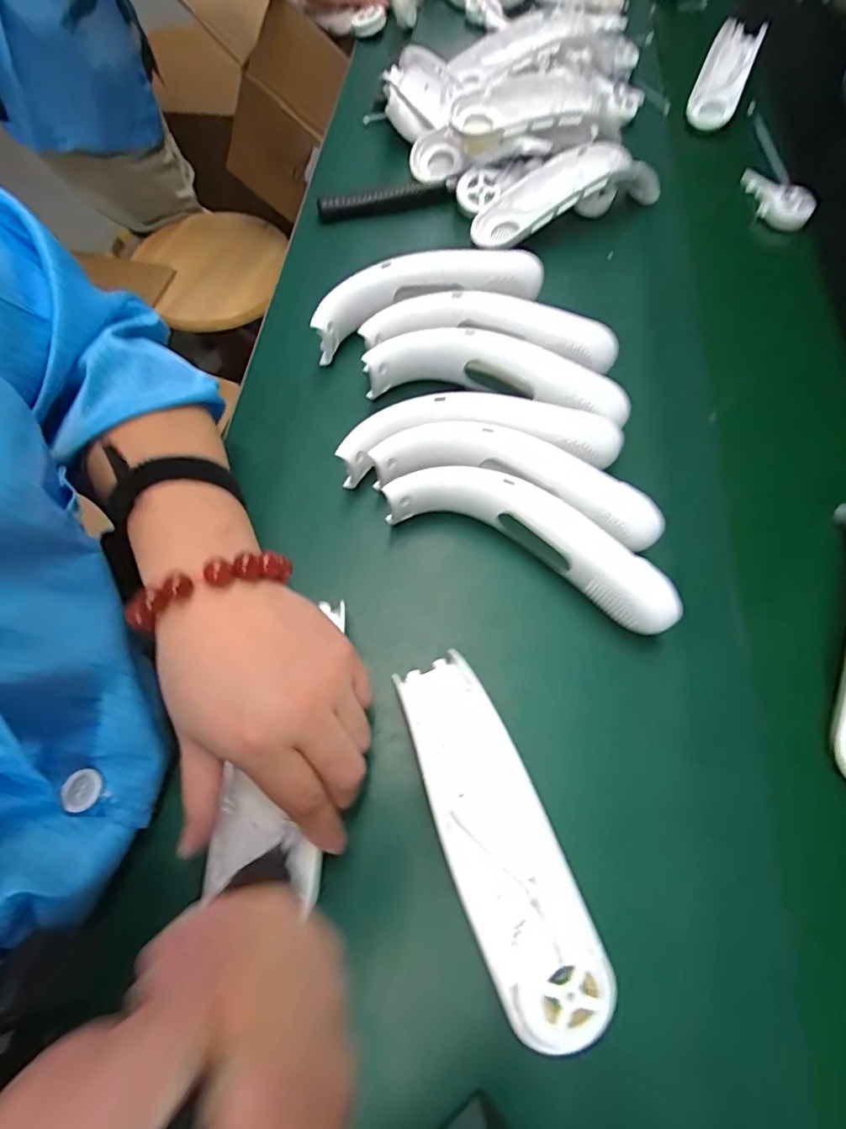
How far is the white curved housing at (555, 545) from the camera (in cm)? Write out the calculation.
Edges: (388, 483), (682, 614)
Physical size ~ 21.8 cm
Size in pixels = sqrt((682 - 388)**2 + (614 - 483)**2) = 322 px
Focal length ~ 520 px
Distance = focal length * physical size / size in pixels = 520 * 21.8 / 322 = 35.2 cm
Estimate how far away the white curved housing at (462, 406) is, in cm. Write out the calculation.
Edges: (335, 454), (622, 432)
Physical size ~ 21.3 cm
Size in pixels = sqrt((622 - 335)**2 + (454 - 432)**2) = 288 px
Distance = focal length * physical size / size in pixels = 520 * 21.3 / 288 = 38.5 cm
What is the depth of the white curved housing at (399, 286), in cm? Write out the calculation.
Edges: (310, 328), (535, 255)
Physical size ~ 20.0 cm
Size in pixels = sqrt((535 - 310)**2 + (328 - 255)**2) = 237 px
Distance = focal length * physical size / size in pixels = 520 * 20.0 / 237 = 43.9 cm
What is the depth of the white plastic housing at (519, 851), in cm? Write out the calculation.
Edges: (427, 670), (580, 1053)
Physical size ~ 22.2 cm
Size in pixels = sqrt((580 - 427)**2 + (1053 - 670)**2) = 412 px
Distance = focal length * physical size / size in pixels = 520 * 22.2 / 412 = 28.0 cm
